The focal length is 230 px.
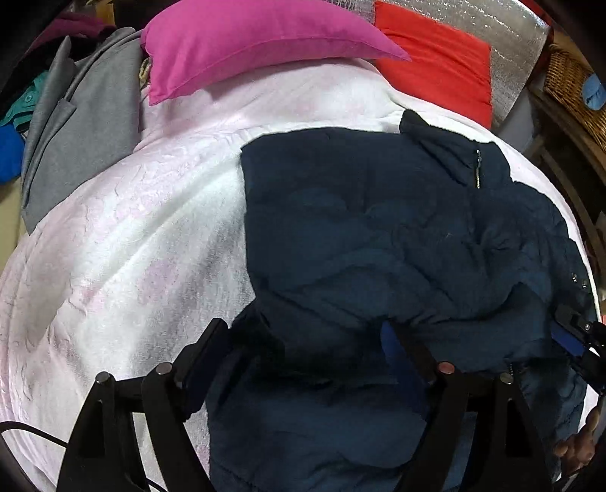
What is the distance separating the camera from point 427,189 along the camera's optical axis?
0.623 feet

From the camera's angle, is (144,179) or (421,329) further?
(144,179)

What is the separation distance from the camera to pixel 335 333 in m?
0.12

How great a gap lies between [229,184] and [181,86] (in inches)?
5.35

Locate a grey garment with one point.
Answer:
(83, 125)

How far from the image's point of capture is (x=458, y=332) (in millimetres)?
114

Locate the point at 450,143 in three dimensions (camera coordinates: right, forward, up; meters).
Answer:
(0.162, 0.194, 0.128)

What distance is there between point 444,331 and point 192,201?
22.1cm

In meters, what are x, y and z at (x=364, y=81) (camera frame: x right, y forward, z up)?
(0.103, 0.292, 0.295)

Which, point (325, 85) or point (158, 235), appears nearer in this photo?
point (158, 235)

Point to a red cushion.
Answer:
[435, 64]

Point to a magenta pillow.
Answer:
(246,38)

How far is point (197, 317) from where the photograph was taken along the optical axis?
0.465ft

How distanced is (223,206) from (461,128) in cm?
48.7

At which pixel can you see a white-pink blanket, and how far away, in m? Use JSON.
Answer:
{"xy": [125, 235], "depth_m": 0.169}

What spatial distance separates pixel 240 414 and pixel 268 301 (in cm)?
6.8

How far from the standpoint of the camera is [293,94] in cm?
28.3

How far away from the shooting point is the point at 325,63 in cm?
27.2

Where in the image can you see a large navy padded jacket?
(378,235)

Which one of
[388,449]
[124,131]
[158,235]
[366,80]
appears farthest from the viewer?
[366,80]

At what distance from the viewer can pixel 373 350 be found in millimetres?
116

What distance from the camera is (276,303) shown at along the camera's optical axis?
0.12 metres

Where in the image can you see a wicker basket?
(571, 87)
